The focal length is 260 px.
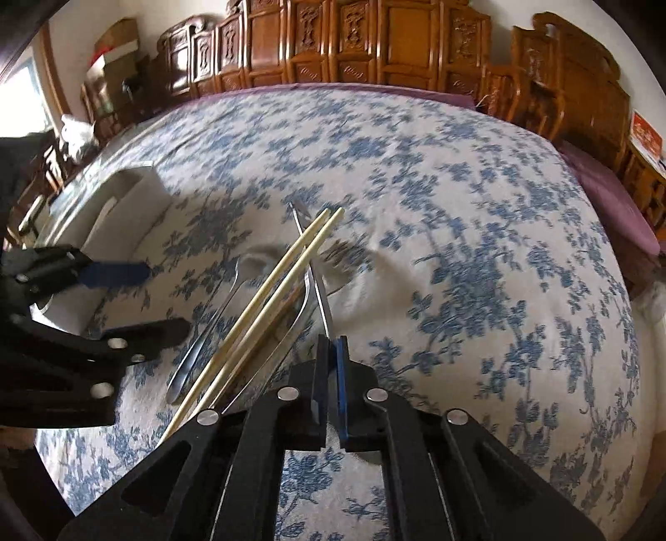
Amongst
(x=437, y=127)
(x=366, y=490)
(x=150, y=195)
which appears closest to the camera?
(x=366, y=490)

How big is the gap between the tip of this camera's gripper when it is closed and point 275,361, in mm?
40

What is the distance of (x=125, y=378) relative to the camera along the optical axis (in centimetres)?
13.9

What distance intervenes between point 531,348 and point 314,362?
0.492ft

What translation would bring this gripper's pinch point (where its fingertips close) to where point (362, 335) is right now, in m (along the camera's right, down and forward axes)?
(0.018, -0.004, 0.023)

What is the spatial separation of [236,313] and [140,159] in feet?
1.565

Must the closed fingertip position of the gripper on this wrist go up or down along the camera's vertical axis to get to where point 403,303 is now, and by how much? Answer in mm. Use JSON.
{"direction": "up", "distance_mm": 22}

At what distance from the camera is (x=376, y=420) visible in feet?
0.232

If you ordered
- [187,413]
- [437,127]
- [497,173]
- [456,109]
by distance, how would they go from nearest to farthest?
[187,413] → [497,173] → [437,127] → [456,109]

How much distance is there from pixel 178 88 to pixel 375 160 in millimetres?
1793

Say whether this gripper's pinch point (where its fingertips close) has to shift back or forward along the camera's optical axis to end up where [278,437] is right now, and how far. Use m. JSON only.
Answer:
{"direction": "back", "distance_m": 0.067}

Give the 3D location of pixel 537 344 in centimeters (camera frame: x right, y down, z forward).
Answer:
(14.5, 4.5, 13.3)

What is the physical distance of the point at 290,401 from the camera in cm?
7.5

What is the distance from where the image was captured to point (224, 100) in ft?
1.734

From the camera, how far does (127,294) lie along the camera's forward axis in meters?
0.183

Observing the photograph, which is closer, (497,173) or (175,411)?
(175,411)

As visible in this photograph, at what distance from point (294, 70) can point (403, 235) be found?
1.251 metres

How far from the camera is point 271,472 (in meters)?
0.049

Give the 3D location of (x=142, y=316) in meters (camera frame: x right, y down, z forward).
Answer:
(-0.157, 0.029, 0.170)

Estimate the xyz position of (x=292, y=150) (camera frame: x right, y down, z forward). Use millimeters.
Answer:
(-49, -163, 289)

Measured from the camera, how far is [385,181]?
0.778ft

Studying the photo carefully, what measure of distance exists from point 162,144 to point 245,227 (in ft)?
1.351

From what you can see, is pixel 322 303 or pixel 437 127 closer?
pixel 322 303

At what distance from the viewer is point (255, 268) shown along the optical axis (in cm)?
18.7

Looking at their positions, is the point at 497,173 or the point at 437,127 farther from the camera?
the point at 437,127

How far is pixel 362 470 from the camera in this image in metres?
0.108

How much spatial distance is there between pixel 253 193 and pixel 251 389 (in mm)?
189
